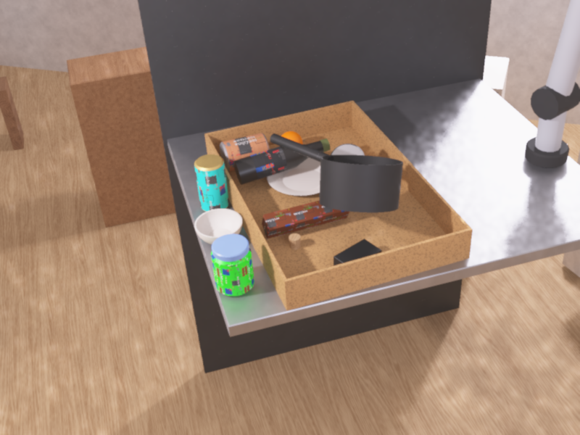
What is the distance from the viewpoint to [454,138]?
1.946 meters

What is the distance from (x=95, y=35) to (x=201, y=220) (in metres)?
2.982

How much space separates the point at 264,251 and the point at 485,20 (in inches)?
40.10

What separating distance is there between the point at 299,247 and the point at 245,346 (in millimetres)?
1015

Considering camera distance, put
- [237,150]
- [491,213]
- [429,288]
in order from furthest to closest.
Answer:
[429,288]
[237,150]
[491,213]

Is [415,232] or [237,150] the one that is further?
[237,150]

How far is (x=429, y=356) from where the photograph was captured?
257.4cm

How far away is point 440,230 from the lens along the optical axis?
1.643 m

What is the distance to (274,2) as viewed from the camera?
74.59 inches

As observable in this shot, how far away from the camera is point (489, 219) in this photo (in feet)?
5.476

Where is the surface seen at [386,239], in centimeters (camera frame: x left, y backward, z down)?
(-20.7, -162.7, 4.7)

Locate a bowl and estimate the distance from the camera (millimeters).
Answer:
(217, 224), 1691 millimeters

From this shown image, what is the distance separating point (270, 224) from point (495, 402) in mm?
1191

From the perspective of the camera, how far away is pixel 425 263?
1.532 metres

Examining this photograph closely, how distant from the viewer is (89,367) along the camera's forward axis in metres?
2.620

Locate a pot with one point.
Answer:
(353, 179)

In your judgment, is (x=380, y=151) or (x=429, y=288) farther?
(x=429, y=288)

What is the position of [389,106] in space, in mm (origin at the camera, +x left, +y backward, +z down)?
(-275, -2099, -305)

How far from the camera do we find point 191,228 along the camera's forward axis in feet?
7.258
